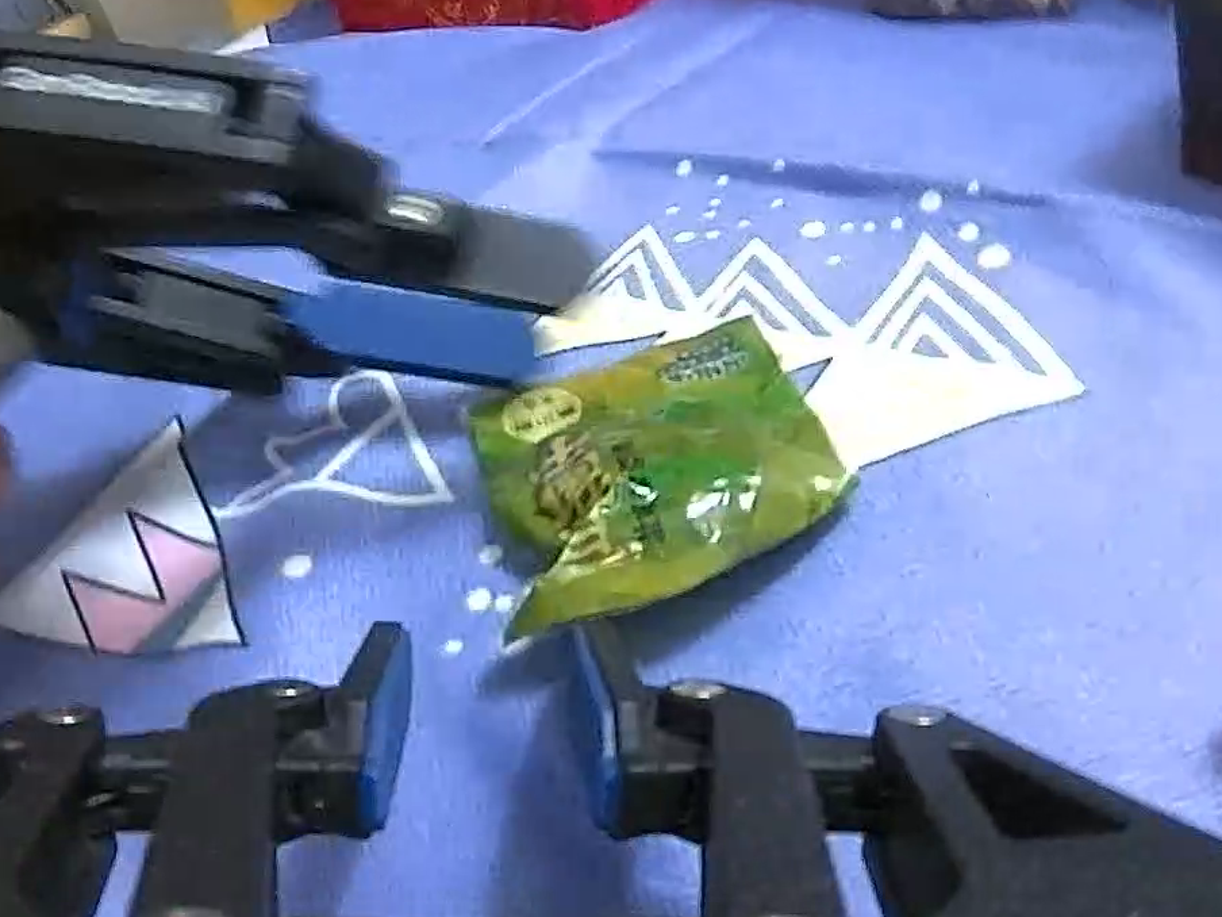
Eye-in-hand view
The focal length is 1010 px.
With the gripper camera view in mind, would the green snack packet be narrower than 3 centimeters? No
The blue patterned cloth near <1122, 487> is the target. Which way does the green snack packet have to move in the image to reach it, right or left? Right
